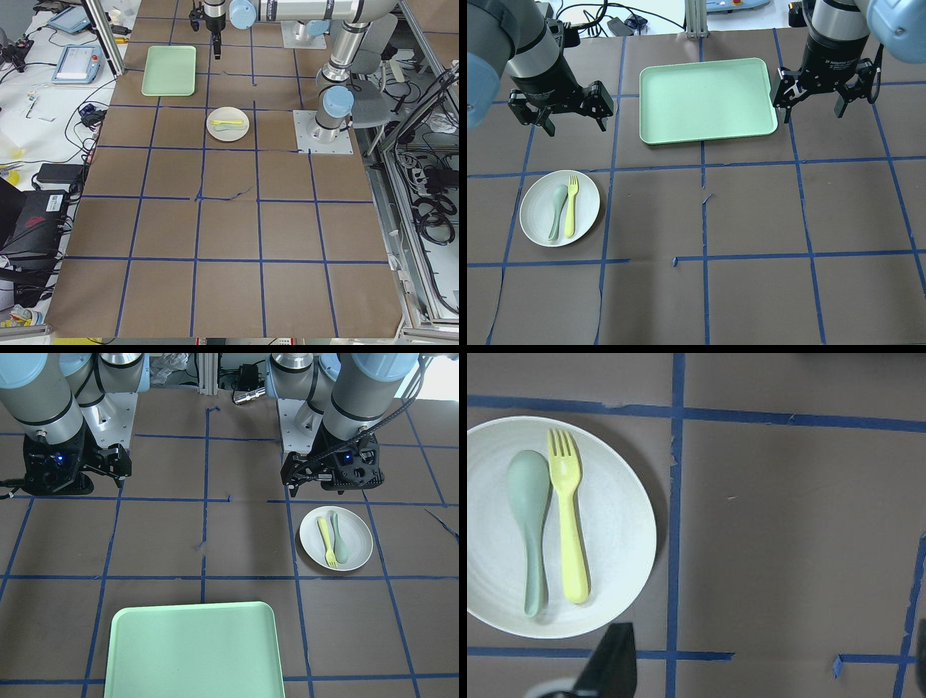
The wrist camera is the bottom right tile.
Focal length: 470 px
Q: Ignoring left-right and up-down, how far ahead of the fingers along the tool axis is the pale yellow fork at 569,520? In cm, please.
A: 25
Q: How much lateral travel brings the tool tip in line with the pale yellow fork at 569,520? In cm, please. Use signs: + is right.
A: -17
